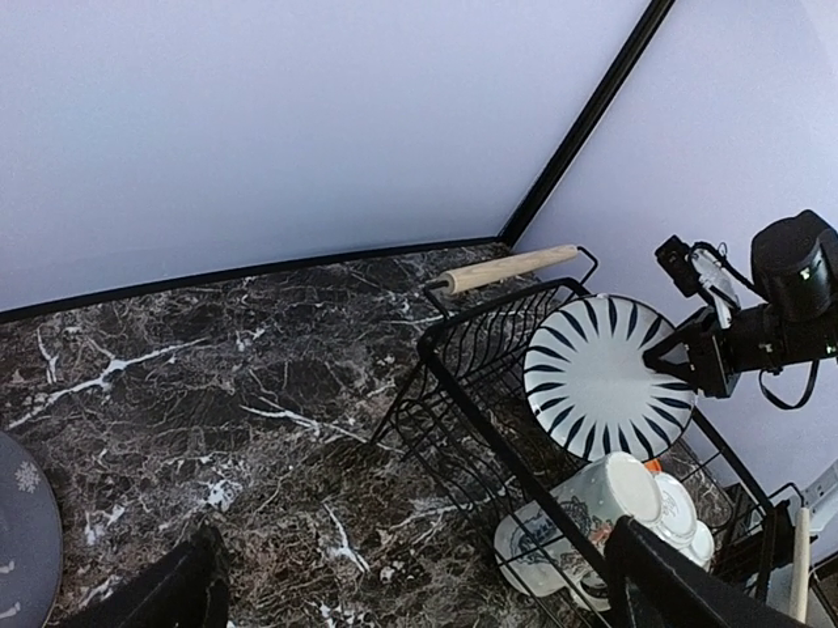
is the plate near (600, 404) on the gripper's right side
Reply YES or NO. YES
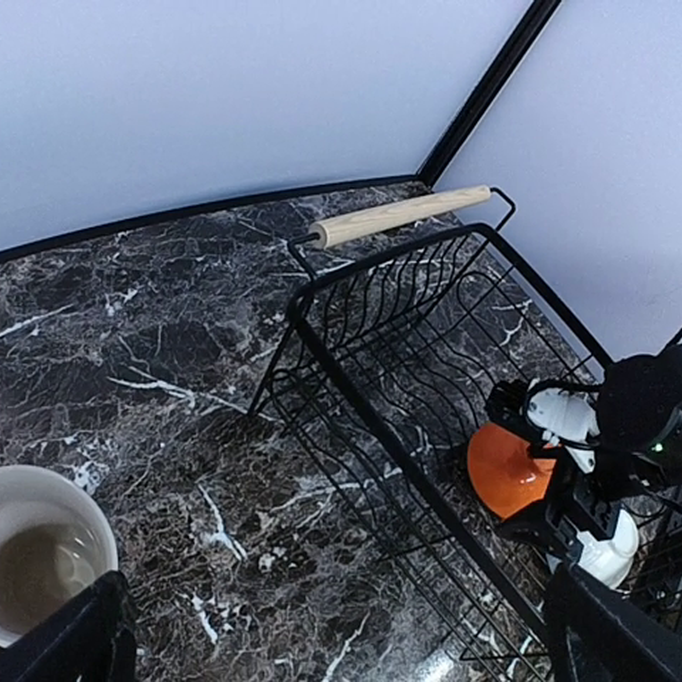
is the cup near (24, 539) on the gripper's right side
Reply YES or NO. NO
